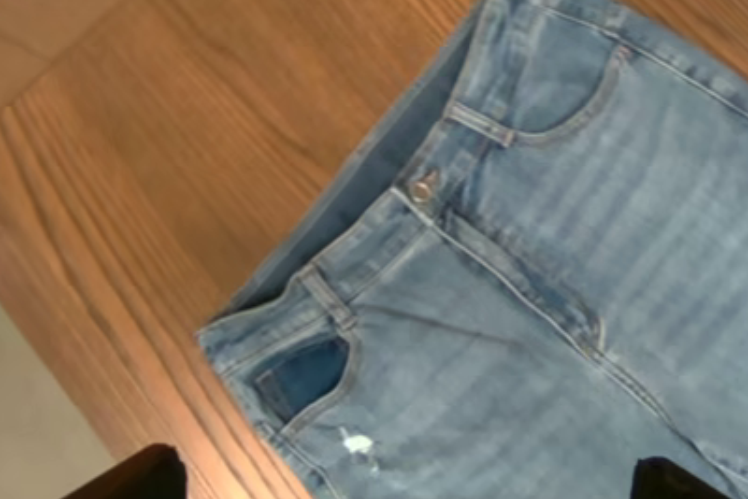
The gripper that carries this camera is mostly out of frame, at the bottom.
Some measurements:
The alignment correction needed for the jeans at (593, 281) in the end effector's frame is 13.0 centimeters right and 13.0 centimeters down.
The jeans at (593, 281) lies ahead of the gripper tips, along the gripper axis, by 31.5 centimeters.
